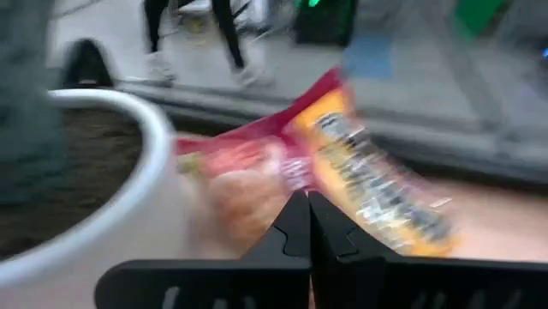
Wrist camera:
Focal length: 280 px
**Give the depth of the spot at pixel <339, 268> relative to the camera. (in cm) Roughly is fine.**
6 centimeters

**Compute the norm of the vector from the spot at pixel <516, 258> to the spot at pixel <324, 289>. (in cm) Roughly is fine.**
14 centimeters

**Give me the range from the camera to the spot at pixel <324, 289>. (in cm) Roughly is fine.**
7 centimeters

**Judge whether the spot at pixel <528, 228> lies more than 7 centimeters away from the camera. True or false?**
True

